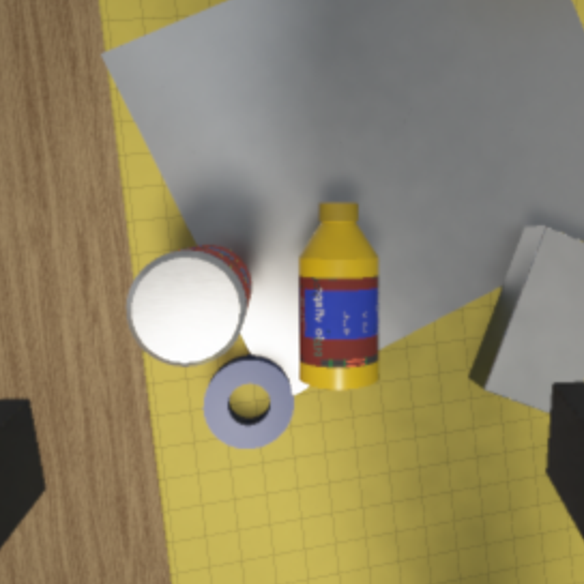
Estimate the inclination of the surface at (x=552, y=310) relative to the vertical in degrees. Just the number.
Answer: 90
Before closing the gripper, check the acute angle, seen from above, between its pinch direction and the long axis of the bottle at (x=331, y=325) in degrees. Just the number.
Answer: 88
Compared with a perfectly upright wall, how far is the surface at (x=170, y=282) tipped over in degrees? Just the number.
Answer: 90
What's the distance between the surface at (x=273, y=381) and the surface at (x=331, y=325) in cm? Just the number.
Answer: 7
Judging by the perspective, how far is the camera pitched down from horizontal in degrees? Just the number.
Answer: 83
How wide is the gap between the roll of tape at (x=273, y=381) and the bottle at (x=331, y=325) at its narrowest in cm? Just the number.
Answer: 1
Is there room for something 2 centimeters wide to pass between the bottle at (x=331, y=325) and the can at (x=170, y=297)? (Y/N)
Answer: Y.
